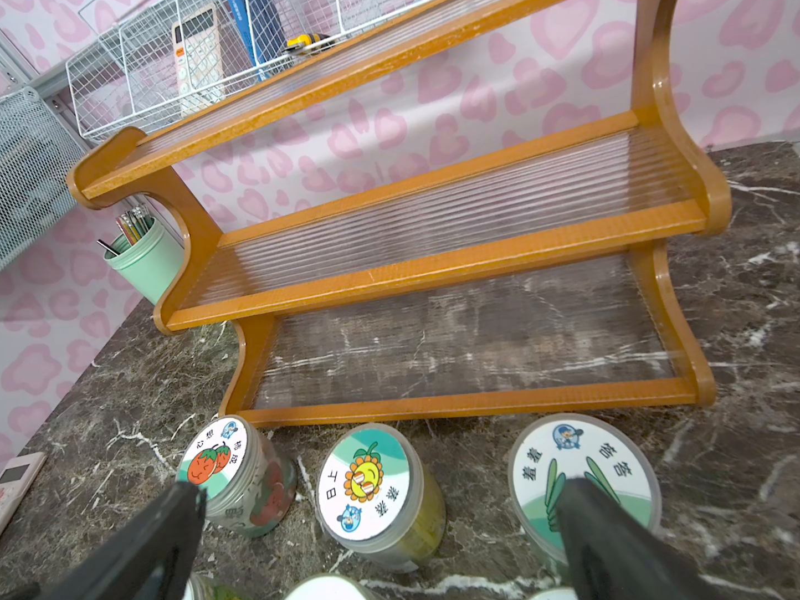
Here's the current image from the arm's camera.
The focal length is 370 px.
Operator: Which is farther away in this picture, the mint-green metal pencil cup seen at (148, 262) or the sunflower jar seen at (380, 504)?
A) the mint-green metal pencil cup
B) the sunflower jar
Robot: A) the mint-green metal pencil cup
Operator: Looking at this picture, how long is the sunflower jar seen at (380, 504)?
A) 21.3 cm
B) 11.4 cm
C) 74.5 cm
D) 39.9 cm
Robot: B) 11.4 cm
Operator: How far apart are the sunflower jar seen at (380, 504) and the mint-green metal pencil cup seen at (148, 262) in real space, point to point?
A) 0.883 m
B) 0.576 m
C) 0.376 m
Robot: B) 0.576 m
